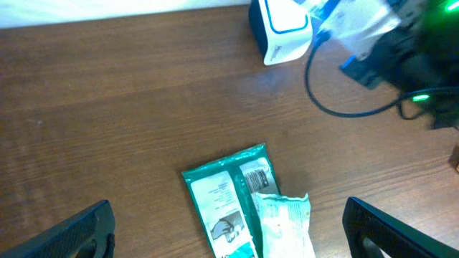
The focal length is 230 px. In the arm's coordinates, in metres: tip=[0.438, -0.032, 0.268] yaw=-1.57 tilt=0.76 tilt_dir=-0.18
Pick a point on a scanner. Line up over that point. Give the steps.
Scanner: at (282, 29)
Where the gripper would land: (200, 202)
Offset right in the image ≈ 0.121 m
Offset up in the image ≈ 0.278 m
Image right, in the arm's axes = (cos(yaw), sin(yaw)) = (cos(-1.57), sin(-1.57)) = (0.001, -1.000)
Image up, in the arm's axes = (-sin(yaw), cos(yaw)) = (1.000, 0.001)
Move = offset right * image right + offset up * image up = 0.121 * (0.001, -1.000) + 0.278 * (1.000, 0.001) = (0.278, -0.121) m
Goal = tip + move = (0.438, -0.032) + (0.278, -0.121) = (0.716, -0.153) m
Length of the move = sqrt(0.278^2 + (-0.121)^2) = 0.303 m
Lined up already (within 0.02 m)? 0.303 >= 0.02, so no
